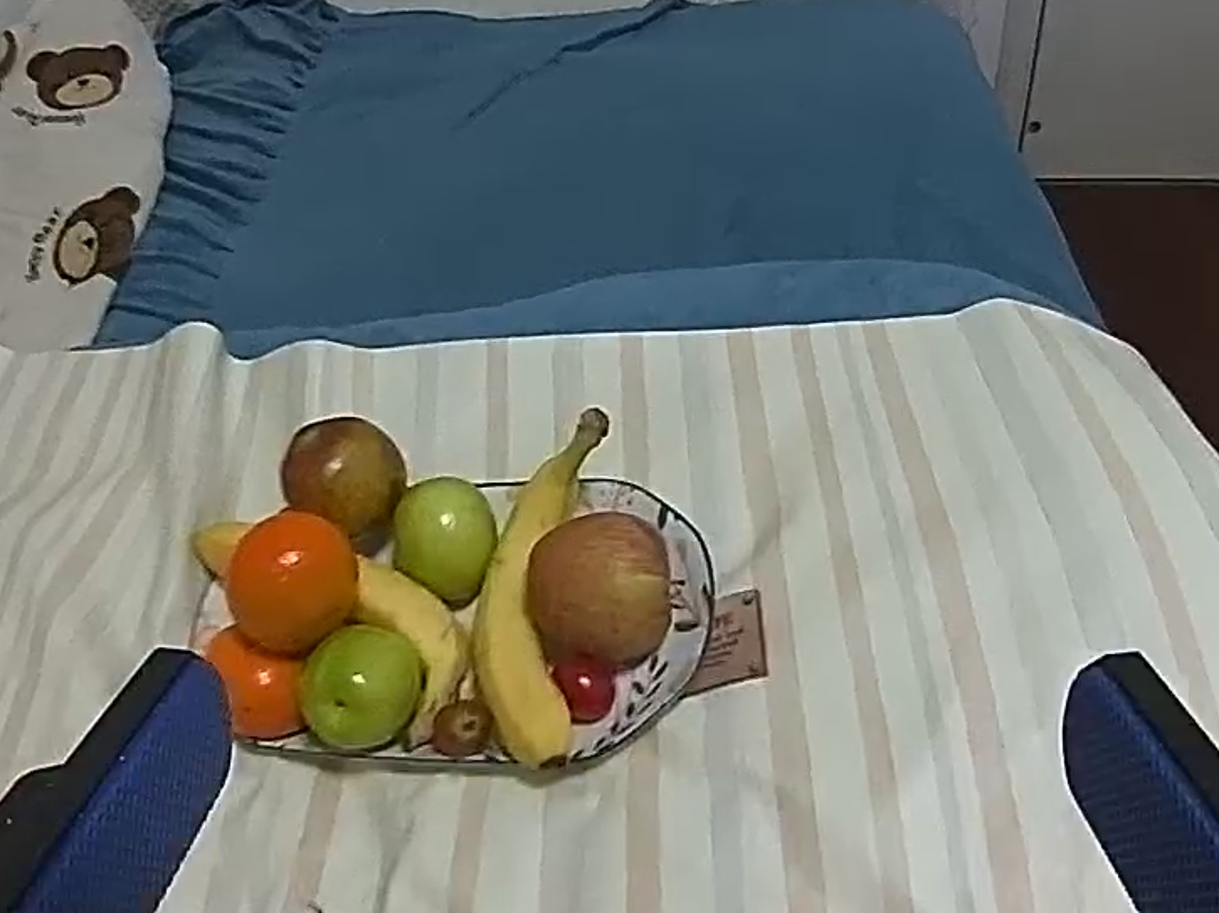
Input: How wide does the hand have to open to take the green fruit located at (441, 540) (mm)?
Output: 50 millimeters
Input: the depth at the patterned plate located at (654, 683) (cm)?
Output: 44.4 centimeters
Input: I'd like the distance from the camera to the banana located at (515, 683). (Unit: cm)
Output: 42.1 centimeters
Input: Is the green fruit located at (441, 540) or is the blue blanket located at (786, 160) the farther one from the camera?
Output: The blue blanket
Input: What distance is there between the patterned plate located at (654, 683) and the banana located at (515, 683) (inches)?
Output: 2.5 inches
